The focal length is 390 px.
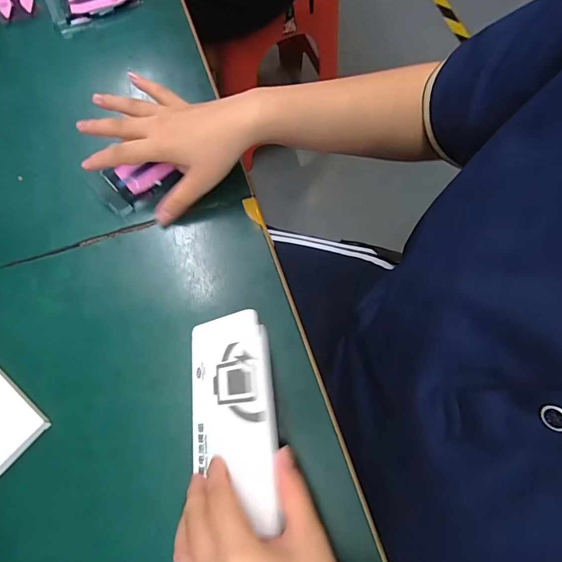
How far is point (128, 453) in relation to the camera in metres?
0.32

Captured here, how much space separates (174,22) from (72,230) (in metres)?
0.29

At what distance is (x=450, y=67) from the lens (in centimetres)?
32.6

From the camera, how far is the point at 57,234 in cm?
38.0

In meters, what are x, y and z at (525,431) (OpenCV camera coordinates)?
(0.115, 0.072, 0.188)

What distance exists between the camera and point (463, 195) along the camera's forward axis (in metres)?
0.26

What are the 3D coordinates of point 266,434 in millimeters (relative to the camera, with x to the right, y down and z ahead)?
(-11, 111, 273)

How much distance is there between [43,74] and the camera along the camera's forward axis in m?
0.45

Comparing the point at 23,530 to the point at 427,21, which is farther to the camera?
the point at 427,21

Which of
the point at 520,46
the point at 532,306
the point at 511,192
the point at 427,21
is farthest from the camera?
the point at 427,21

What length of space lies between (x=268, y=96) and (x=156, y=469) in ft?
1.10

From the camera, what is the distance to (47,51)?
460 mm

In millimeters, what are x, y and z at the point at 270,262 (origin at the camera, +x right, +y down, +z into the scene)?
(-12, -18, 385)

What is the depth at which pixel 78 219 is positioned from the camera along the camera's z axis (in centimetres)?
38.5

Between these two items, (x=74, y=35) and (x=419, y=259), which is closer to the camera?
(x=419, y=259)

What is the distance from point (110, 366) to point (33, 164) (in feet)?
0.78

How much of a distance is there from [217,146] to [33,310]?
0.23 meters

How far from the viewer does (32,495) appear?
0.977 feet

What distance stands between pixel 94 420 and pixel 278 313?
18.9 cm

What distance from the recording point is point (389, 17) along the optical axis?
5.413 ft

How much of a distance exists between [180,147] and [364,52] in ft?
5.60

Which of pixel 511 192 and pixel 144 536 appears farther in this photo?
pixel 144 536

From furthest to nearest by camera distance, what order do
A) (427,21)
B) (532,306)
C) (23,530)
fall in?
(427,21) → (23,530) → (532,306)
